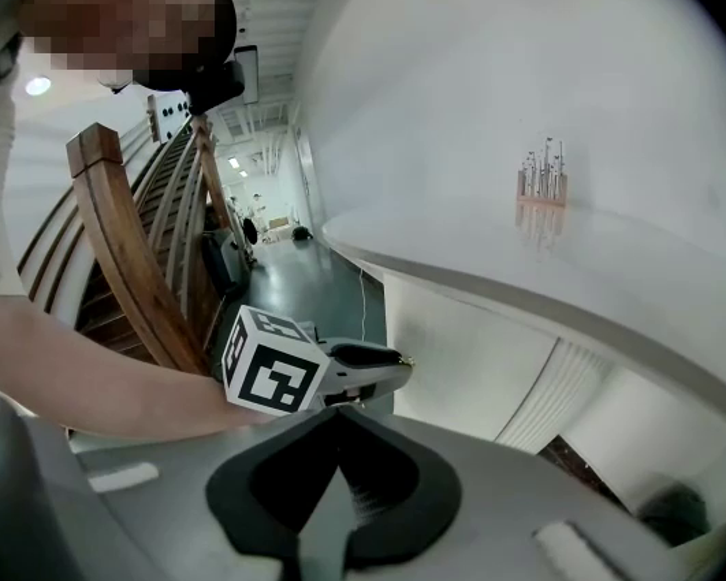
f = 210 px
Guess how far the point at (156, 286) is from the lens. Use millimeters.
568
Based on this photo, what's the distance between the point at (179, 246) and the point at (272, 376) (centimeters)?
142.2
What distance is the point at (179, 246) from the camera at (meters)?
1.002
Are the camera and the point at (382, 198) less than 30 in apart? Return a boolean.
False
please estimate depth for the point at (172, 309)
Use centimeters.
65.0
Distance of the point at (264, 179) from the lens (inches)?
170.3
